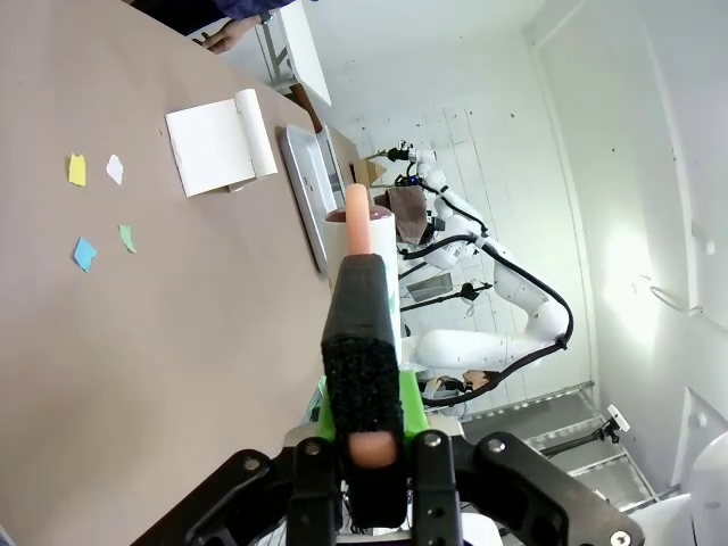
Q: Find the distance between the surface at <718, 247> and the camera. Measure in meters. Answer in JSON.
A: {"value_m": 1.68}
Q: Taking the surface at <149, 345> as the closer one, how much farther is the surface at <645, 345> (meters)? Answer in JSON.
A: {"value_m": 2.47}
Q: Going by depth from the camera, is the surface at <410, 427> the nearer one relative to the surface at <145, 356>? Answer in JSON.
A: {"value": true}
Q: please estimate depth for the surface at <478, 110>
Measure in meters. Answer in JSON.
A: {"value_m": 3.85}
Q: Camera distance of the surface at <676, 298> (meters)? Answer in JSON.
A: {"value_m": 2.24}
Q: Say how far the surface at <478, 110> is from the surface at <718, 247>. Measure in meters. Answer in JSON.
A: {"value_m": 2.83}
